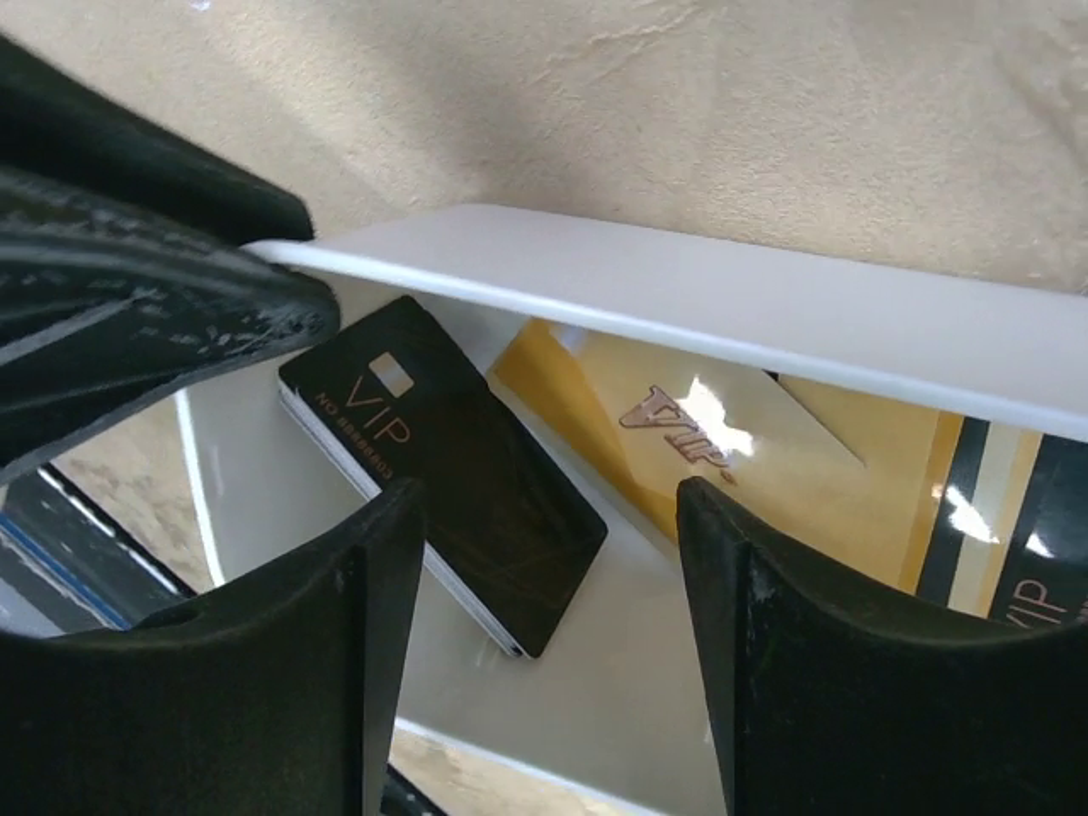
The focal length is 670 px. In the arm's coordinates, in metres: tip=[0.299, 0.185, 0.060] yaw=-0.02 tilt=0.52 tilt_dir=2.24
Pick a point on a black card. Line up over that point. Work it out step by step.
Black card: at (402, 398)
Where the gripper would land: (597, 413)
Offset right in the image ≈ -0.040 m
Offset up in the image ≈ 0.013 m
Image right, in the arm's axes = (cos(yaw), sin(yaw)) = (cos(-0.02), sin(-0.02)) = (1.000, -0.020)
Image up, in the arm's axes = (-sin(yaw), cos(yaw)) = (0.020, 1.000)
Move = offset right × image right + offset up × image up = -0.040 × (1.000, -0.020) + 0.013 × (0.020, 1.000) = (-0.040, 0.014) m
Goal = tip + move = (0.299, 0.185) + (-0.040, 0.014) = (0.259, 0.199) m
Length of the move = √((-0.040)² + 0.014²) = 0.042 m
Lined up before moving (within 0.02 m)? 0.042 ≥ 0.02, so no
